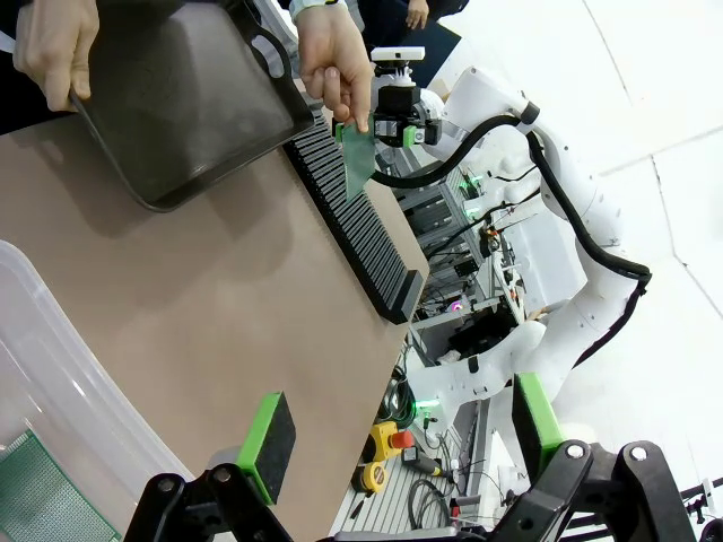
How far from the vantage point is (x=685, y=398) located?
7.755ft

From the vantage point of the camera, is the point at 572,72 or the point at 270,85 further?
the point at 572,72

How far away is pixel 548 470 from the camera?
0.083m

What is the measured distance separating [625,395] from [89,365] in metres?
3.596

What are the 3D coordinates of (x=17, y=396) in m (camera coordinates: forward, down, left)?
(0.232, 0.095, 0.271)

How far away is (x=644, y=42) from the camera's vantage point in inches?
112.19

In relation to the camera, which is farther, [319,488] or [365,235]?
[365,235]

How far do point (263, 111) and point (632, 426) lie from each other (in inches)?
127.95

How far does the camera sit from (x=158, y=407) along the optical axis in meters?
0.350

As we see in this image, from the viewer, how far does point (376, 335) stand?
0.771 metres

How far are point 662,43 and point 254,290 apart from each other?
4483mm

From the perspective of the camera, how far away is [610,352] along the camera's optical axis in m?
3.299

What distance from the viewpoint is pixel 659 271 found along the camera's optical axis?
3762mm

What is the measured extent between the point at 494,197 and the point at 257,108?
2266 mm

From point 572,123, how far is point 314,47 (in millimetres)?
4064

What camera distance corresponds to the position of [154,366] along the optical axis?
14.29 inches

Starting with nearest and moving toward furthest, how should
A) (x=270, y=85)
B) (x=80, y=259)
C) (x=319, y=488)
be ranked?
(x=80, y=259)
(x=319, y=488)
(x=270, y=85)

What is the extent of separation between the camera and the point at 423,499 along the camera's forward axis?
3.192 feet

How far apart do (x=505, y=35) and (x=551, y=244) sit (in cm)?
228.6

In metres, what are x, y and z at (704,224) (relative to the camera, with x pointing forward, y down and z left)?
(3.483, -0.607, -3.925)

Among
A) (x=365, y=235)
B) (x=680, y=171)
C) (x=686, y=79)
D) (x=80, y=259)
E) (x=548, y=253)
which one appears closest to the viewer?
(x=80, y=259)

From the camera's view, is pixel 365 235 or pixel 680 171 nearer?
pixel 365 235

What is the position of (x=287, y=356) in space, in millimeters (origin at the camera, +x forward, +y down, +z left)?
(538, 106, 99)
